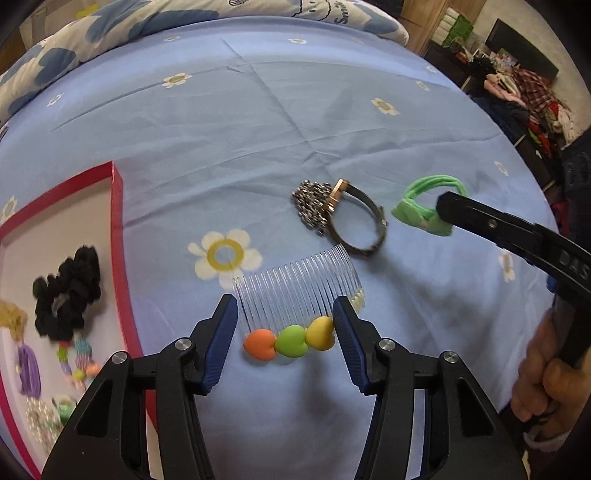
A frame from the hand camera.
The red tray at 117,222 lies at roughly 0.143 m from the camera.
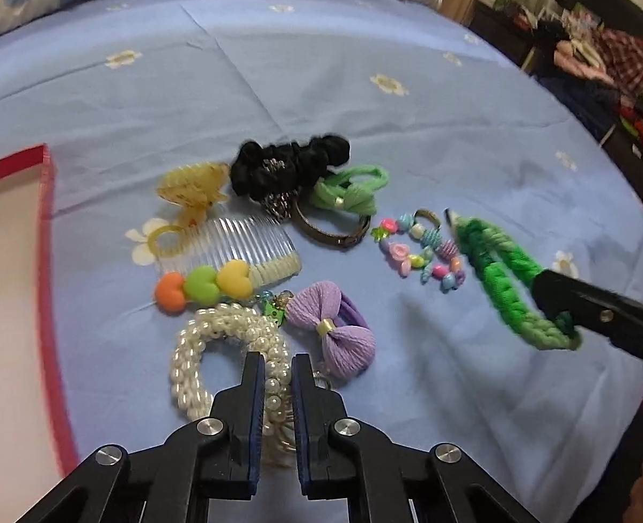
Pixel 60,357 lies at roughly 0.126 m from the camera.
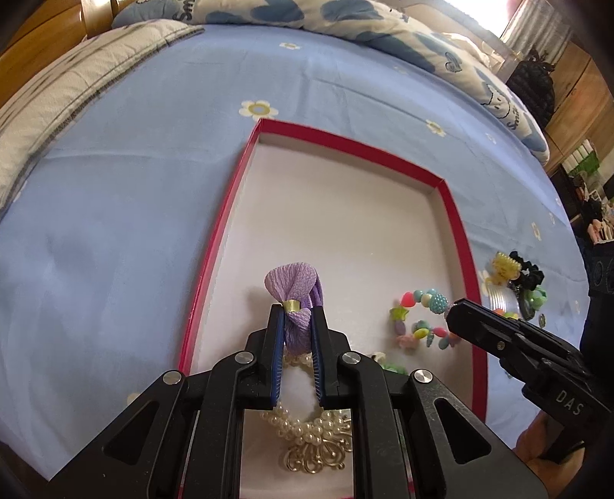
The blue bed sheet at 115,230 lies at roughly 0.143 m from the camera.
